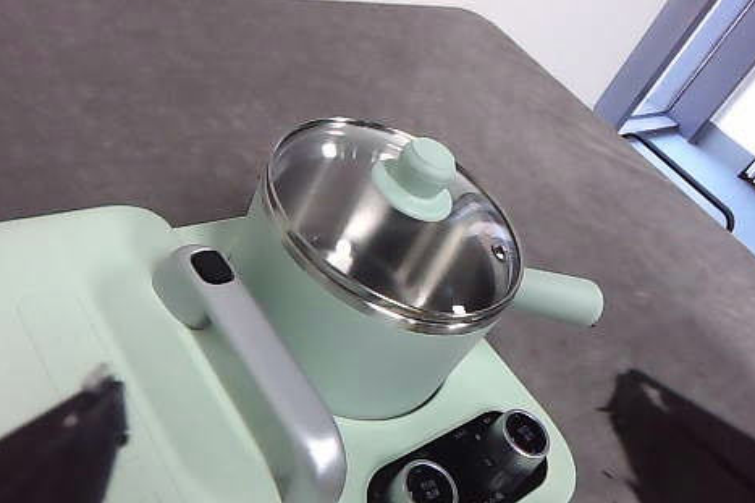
So how far away from us is the lid seen at (375, 207) in this picture?
Approx. 39.3 centimetres
So how far away from us is the mint-green knob seen at (414, 180) in this picture?
Approx. 38.6 centimetres
Set the gripper width for the mint-green knob seen at (414, 180): how wide is it?
Approx. 4.0 centimetres
Okay, and how long is the lid seen at (375, 207)?
Approx. 15.4 centimetres
